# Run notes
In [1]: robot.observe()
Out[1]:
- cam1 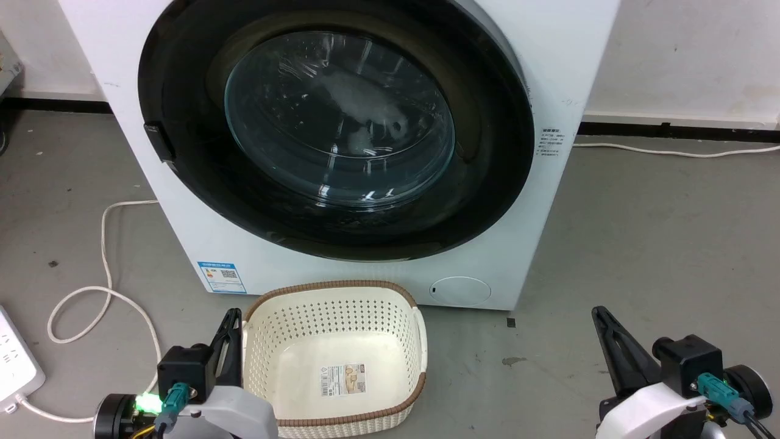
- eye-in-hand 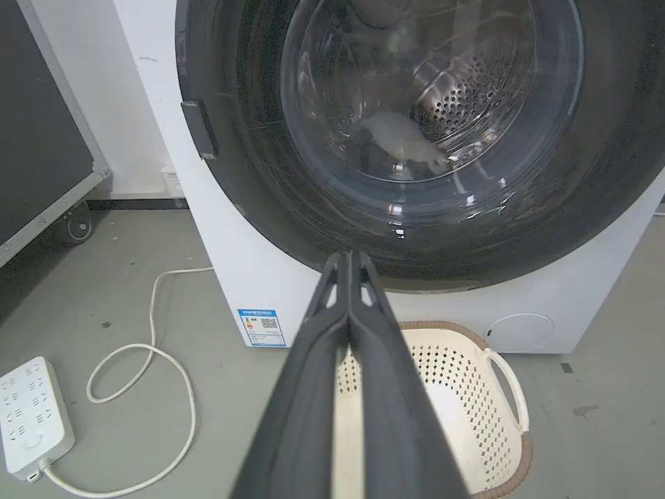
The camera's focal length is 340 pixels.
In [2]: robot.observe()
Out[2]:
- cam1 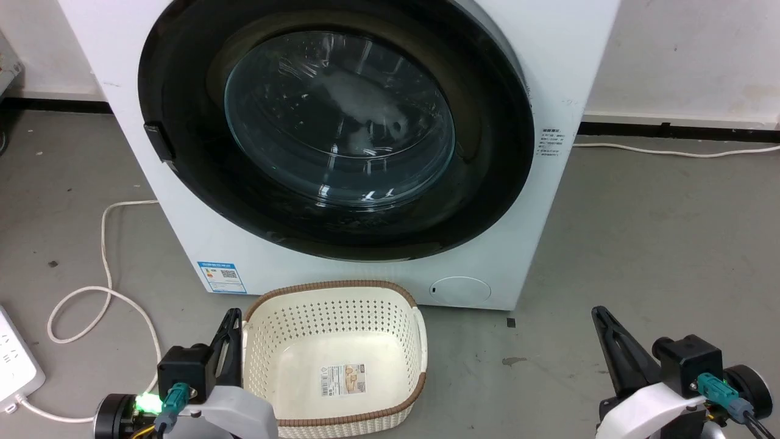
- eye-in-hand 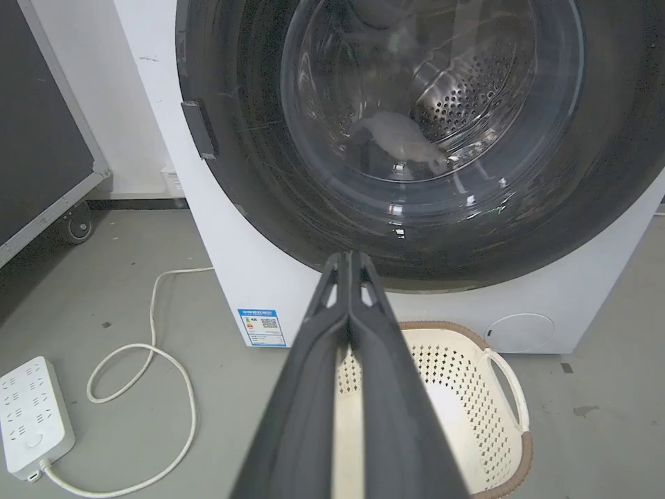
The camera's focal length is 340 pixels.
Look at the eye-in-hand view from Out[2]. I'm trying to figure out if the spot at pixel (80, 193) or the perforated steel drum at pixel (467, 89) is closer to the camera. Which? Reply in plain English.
Weighing the spot at pixel (80, 193) against the perforated steel drum at pixel (467, 89) for camera distance, the nearer is the perforated steel drum at pixel (467, 89).

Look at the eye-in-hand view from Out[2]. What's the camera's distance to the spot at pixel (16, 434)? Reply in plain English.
The z-distance from the camera to the spot at pixel (16, 434) is 59.9 cm.

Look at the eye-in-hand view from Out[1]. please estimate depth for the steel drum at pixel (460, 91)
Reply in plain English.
The distance between the camera and the steel drum at pixel (460, 91) comes out to 36.4 cm.

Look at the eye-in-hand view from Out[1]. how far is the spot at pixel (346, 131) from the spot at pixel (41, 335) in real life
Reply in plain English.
Taking depth into account, the spot at pixel (41, 335) and the spot at pixel (346, 131) are 88.5 cm apart.

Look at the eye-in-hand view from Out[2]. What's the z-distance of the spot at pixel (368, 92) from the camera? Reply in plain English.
In camera coordinates, the spot at pixel (368, 92) has a depth of 38.3 cm.

